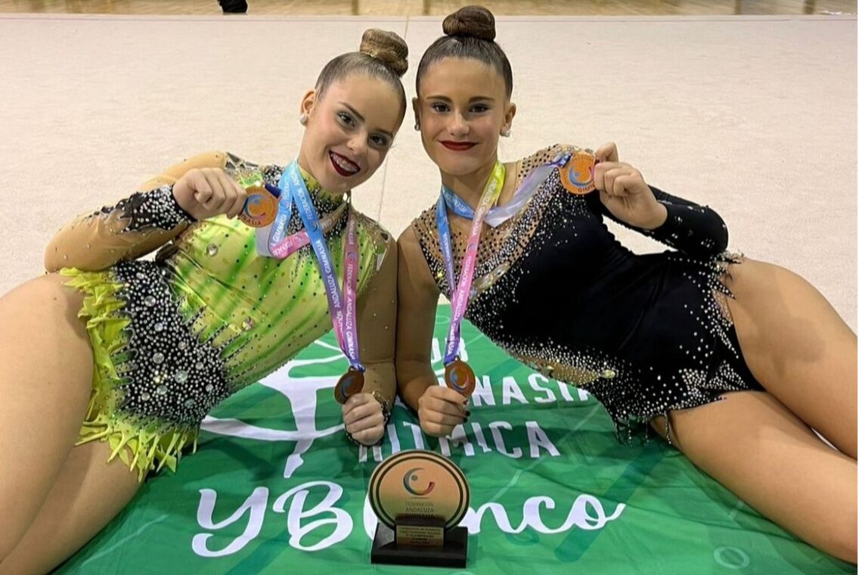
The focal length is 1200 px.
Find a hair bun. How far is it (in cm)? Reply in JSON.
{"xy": [471, 23], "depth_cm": 209.7}
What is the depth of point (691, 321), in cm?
210.0
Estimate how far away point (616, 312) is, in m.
2.12
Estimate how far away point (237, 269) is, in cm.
208.0
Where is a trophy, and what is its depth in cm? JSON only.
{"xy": [419, 511], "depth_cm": 192.8}
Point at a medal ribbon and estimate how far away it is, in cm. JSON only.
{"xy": [324, 258], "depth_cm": 208.0}
